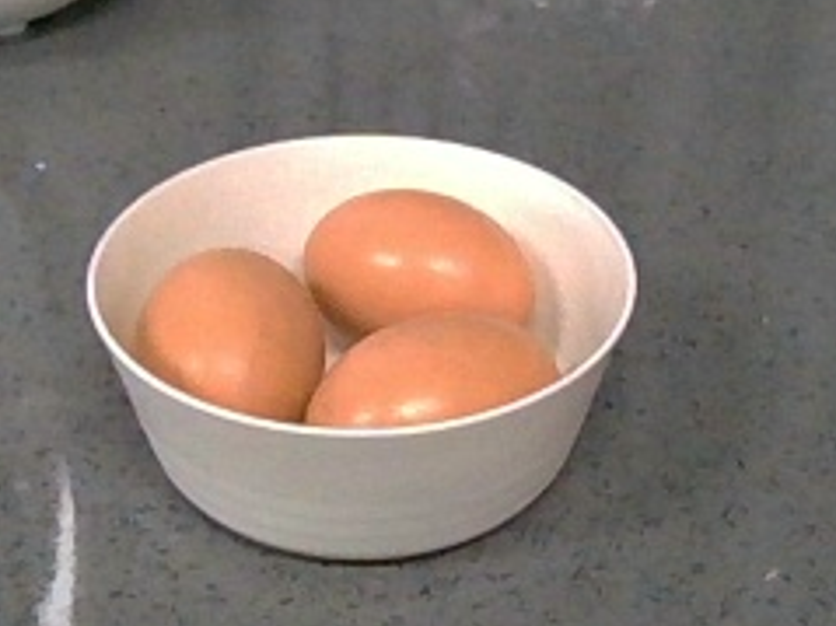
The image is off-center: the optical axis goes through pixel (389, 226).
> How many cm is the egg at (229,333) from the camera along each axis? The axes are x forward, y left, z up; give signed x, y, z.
(29.1, 3.4, -2.2)
